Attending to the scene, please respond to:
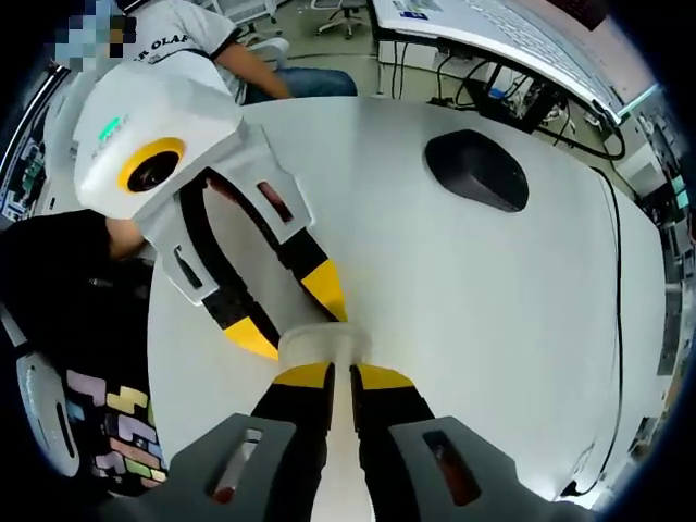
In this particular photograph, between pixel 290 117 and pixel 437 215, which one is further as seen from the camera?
pixel 290 117

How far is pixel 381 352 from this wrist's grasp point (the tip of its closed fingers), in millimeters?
28

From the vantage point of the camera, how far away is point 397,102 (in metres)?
0.20

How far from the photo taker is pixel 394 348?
15.1cm

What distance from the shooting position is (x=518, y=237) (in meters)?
0.16

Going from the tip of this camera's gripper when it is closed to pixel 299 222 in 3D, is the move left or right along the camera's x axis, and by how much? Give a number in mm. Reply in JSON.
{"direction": "left", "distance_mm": 36}

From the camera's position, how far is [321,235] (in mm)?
171

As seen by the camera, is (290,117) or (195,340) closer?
(195,340)

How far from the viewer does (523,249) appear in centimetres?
15.9

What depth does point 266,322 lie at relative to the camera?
143mm

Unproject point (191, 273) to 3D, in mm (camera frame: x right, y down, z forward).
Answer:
(-91, 7, 115)

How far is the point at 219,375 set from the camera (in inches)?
5.96

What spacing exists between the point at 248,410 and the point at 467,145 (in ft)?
0.90

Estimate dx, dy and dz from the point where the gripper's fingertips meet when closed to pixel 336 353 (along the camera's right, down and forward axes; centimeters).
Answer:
(-1.6, 0.2, 0.5)

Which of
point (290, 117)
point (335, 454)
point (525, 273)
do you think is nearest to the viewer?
point (335, 454)

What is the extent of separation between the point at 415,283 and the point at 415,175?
9.0cm

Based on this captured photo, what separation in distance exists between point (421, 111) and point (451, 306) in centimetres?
19.5

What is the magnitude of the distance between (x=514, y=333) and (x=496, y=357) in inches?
1.04

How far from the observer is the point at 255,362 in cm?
15.3

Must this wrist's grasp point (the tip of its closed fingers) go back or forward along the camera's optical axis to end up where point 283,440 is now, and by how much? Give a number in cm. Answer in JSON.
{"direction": "back", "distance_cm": 8.1}

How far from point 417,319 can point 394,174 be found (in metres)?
0.12

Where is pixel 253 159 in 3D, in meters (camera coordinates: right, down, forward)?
(-0.048, -0.054, 0.106)

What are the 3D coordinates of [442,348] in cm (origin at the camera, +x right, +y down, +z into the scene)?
(7.1, 6.4, 14.8)

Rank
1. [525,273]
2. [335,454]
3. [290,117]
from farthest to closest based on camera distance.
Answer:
[290,117]
[525,273]
[335,454]

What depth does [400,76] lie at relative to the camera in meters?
1.18

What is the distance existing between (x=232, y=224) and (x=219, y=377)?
131 mm
